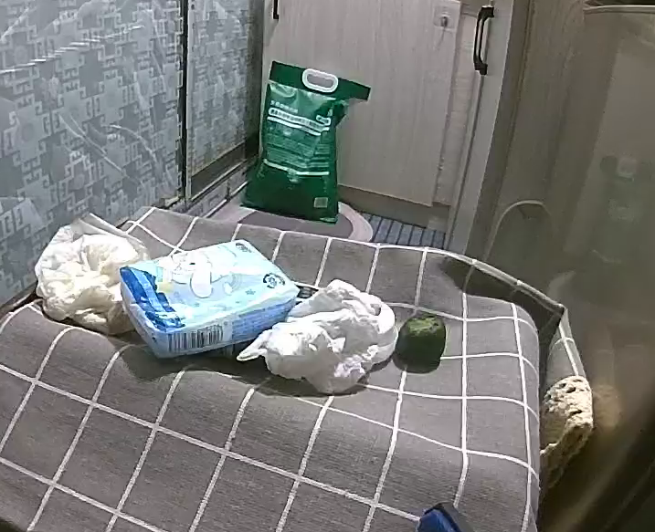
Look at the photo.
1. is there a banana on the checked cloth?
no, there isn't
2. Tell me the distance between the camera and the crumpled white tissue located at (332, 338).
Approximately 10.5 in
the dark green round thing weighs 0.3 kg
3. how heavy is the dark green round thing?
0.3 kg
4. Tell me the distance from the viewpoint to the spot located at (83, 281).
Approximately 10.9 in
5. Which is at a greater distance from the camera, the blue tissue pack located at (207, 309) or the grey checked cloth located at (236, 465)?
The blue tissue pack
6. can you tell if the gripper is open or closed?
no, not enough of the gripper is in view to tell if it's open or closed.
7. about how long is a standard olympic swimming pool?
50 metres
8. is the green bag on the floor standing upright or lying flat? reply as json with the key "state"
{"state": "upright"}
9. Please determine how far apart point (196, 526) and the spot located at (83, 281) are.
Approximately 5.8 in
